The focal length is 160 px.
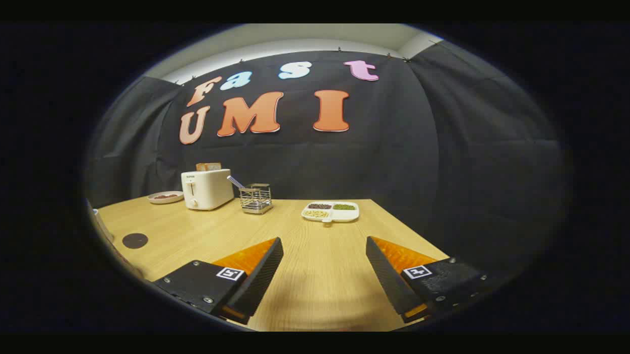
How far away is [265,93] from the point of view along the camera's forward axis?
73.8 cm

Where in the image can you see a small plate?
[165,197]

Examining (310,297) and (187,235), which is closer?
(310,297)

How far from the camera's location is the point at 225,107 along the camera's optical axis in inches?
29.82

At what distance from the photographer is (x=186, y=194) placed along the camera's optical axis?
16.71 inches

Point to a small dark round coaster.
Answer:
(134, 240)

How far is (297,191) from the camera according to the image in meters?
0.739

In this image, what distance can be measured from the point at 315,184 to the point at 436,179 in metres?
0.600

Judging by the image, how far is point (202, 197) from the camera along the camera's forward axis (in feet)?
1.454

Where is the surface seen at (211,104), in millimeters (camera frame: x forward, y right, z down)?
(764, -651, -523)

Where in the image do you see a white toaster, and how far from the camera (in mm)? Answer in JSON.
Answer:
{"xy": [207, 188], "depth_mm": 452}

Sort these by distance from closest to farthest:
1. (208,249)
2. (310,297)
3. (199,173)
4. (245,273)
1. (245,273)
2. (310,297)
3. (208,249)
4. (199,173)

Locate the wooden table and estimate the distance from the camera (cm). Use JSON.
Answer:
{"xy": [315, 268], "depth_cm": 19.8}

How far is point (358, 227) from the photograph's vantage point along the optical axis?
0.349m

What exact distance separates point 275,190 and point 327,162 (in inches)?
11.14

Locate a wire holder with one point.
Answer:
[255, 198]

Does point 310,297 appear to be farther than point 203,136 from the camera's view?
No

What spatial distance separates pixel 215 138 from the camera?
29.91 inches

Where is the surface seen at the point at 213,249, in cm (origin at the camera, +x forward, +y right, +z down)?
(22.1, -18.4, 14.8)

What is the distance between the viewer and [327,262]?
0.211 meters

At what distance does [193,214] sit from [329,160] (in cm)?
60.6

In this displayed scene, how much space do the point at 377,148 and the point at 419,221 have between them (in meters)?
0.474
